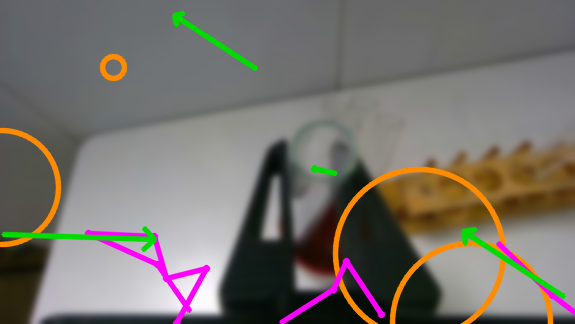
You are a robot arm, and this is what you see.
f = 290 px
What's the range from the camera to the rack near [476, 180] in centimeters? 24.6 cm.
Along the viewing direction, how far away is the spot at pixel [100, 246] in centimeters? 34.7 cm.
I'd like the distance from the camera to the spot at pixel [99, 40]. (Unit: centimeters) 31.1 cm.
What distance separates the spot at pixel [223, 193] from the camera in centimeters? 36.1 cm.
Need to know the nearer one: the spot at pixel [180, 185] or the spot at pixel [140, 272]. The spot at pixel [140, 272].
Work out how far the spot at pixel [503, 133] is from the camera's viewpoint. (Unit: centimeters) 35.5 cm.
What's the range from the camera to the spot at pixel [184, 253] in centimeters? 32.9 cm.
